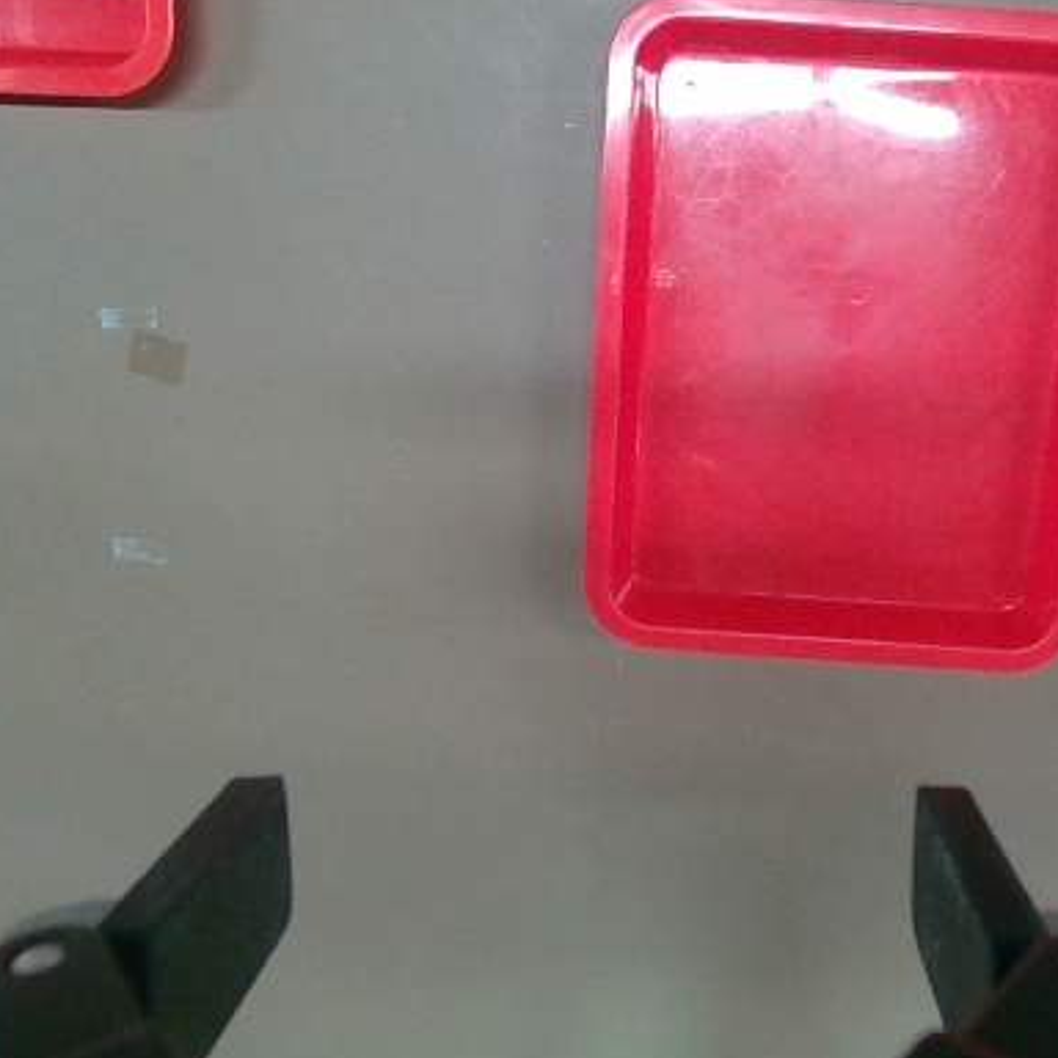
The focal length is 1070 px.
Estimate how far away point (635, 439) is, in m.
0.569
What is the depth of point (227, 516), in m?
0.593
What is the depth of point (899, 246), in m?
0.549
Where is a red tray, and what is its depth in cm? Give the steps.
Pixel: (855, 334)
Edge pixels: (847, 659), (888, 4)
Size in pixels = sqrt((888 - 847)^2 + (659 - 4)^2) = 656 px
True size ≈ 32.9 cm
Depth = focal length * true size / size in pixels = 1070 * 32.9 / 656 = 53.7 cm
